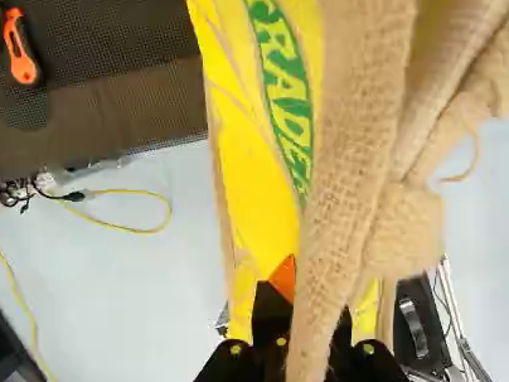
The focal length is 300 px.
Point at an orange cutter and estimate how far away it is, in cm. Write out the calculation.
Position in the image: (20, 48)
Opposite edges: (7, 12), (30, 85)
Apparent span = sqrt((30 - 7)^2 + (85 - 12)^2) = 77 px
Real span ≈ 10.4 cm
Distance from the camera = focal length * real span / apparent span = 300 * 10.4 / 77 = 40.5 cm
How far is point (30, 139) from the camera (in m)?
0.48
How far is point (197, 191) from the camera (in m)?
1.17
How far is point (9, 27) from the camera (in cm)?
41.6
